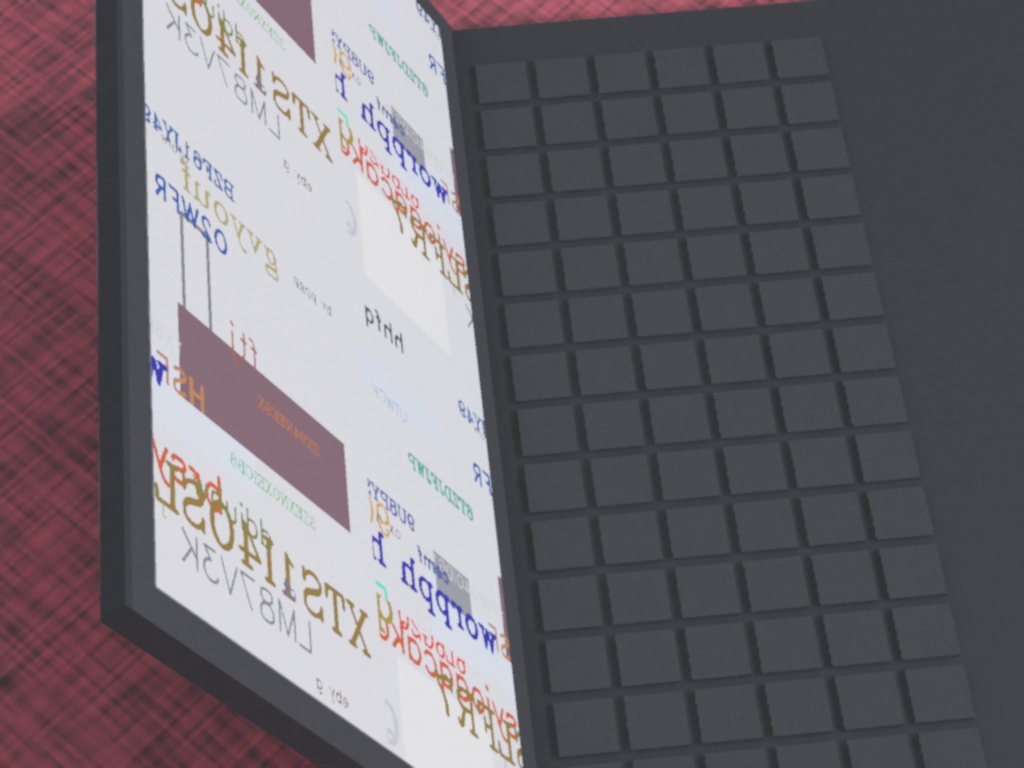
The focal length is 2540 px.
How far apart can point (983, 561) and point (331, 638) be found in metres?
0.208

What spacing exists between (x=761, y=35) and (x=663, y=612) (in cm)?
21.6

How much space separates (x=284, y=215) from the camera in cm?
64.5

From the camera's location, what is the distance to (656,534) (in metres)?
0.706

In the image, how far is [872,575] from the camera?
69.8 centimetres

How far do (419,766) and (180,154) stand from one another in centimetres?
15.6

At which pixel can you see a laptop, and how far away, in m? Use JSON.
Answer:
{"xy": [569, 378], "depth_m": 0.738}

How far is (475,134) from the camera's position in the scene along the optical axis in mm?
791

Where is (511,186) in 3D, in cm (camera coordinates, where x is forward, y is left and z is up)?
(77.8, 0.0, 6.1)

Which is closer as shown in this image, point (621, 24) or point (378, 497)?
point (378, 497)

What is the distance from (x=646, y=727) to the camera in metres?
0.672

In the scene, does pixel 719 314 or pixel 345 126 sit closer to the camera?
pixel 345 126

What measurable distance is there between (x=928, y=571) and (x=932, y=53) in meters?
0.192

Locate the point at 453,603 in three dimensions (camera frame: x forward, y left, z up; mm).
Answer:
(655, 15, -57)

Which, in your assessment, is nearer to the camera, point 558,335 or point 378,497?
point 378,497

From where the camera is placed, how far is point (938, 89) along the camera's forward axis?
79.9cm

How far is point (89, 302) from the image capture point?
0.771m

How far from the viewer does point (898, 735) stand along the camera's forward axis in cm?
67.0
